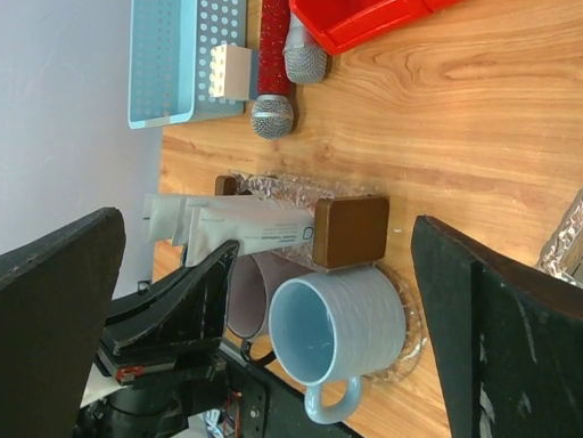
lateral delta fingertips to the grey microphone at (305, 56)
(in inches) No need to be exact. Roughly 1 inch right for the grey microphone at (305, 56).
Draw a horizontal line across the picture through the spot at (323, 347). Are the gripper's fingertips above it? Yes.
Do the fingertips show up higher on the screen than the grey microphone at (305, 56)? No.
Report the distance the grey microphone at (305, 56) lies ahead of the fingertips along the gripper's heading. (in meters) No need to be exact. Approximately 0.33 meters.
